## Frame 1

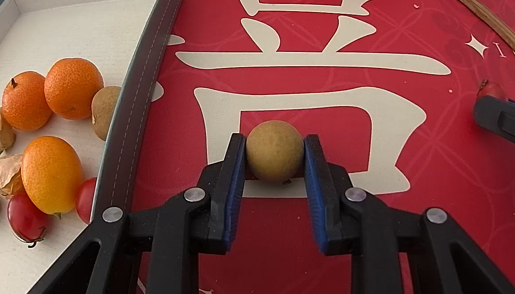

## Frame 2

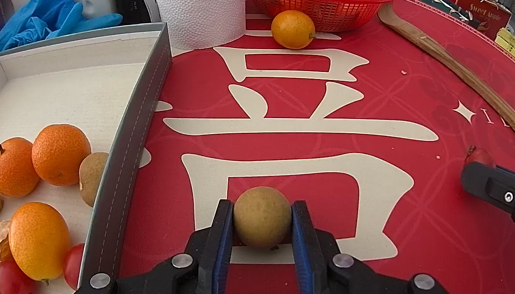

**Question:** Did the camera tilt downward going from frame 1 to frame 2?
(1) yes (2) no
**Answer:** 2

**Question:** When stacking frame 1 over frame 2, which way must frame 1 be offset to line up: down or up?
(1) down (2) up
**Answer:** 1

